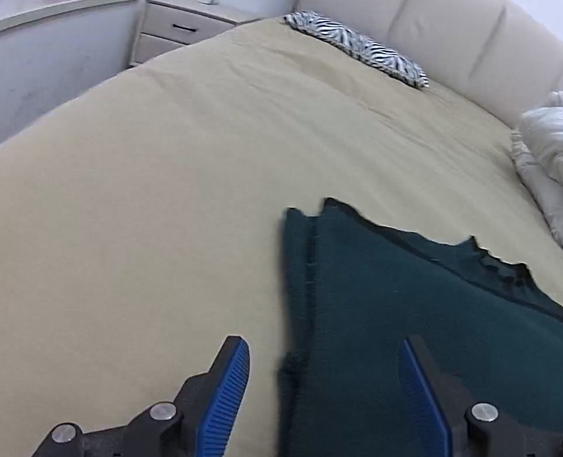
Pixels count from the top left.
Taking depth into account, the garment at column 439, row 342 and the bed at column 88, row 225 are 25 cm apart.
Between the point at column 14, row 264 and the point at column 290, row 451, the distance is 19 cm.
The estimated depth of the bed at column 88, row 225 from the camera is 22 cm.
